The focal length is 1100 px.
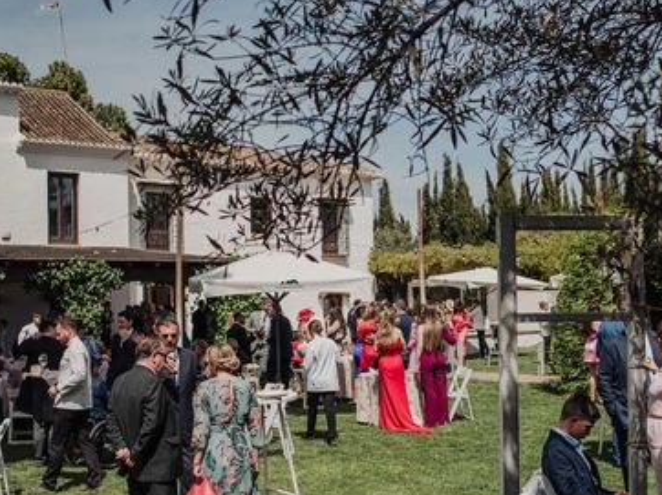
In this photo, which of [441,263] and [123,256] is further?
[441,263]

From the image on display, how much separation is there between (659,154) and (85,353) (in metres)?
8.98

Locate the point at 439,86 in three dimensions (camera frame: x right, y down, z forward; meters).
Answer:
(0.39, -0.58, 4.00)

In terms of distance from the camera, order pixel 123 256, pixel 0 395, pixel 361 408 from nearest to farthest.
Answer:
pixel 0 395
pixel 361 408
pixel 123 256

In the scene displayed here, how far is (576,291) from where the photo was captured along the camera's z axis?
20.5 meters

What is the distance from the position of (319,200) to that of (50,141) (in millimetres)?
33427

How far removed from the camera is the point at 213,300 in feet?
111

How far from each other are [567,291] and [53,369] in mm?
10069

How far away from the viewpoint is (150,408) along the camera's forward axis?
8174 millimetres

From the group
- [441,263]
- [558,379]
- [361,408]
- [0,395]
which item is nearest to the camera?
[0,395]

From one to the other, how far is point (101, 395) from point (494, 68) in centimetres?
1024

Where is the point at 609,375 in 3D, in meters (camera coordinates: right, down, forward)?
(2.58, 1.18, 10.28)

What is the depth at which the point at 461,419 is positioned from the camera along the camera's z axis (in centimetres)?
1784

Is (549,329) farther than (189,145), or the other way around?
(549,329)

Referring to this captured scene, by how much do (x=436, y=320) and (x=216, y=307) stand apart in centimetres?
1669

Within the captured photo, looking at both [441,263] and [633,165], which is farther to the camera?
[441,263]

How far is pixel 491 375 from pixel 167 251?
51.3 feet

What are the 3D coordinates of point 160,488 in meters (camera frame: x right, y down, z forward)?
(-1.29, 1.82, 8.24)

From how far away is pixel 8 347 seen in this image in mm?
31035

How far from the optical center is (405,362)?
1824 cm

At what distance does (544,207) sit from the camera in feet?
15.9

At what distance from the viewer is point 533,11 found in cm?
459

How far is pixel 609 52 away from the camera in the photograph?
4.19m
